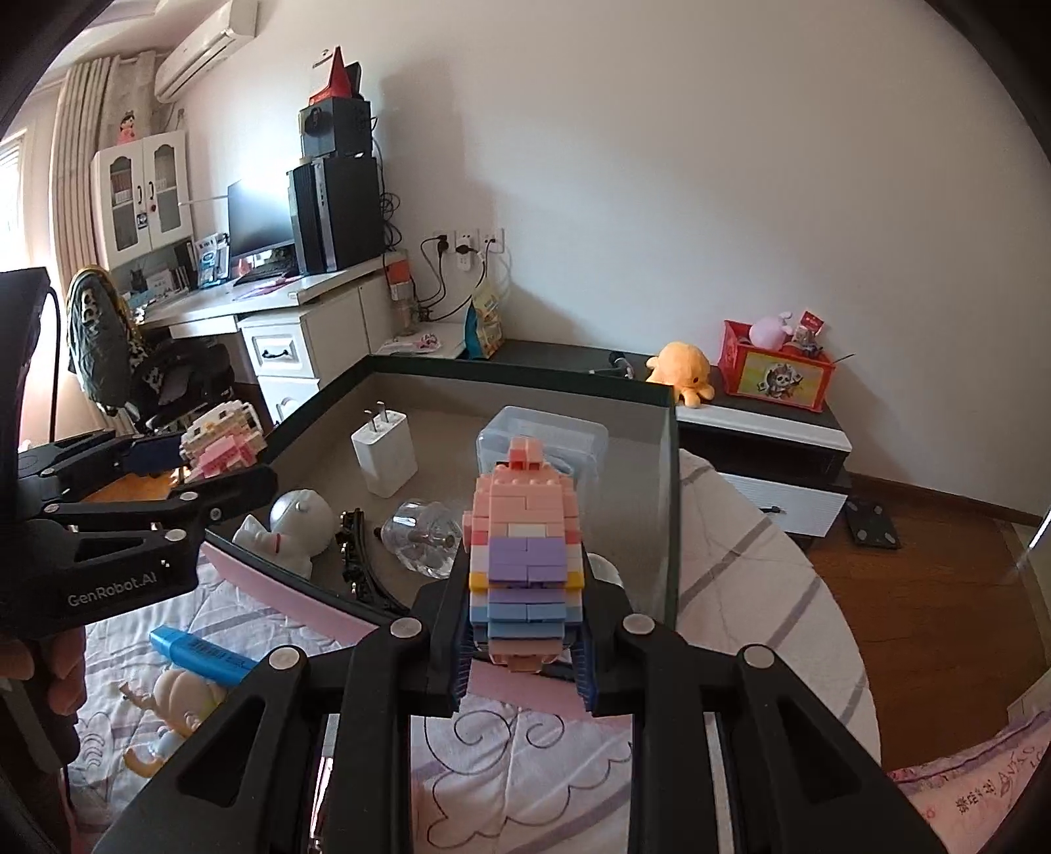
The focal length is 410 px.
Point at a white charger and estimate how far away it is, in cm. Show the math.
Position in the image: (385, 452)
Edges: (376, 416), (397, 490)
Size in the image = √((397 - 376)² + (490 - 416)²) = 77 px
True size ≈ 5.5 cm
Depth = focal length × true size / size in the image = 410 × 5.5 / 77 = 29.3 cm
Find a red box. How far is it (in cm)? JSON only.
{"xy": [753, 372], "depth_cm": 98.0}
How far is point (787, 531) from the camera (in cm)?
101.6
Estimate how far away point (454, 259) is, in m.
1.249
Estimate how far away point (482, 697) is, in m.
0.168
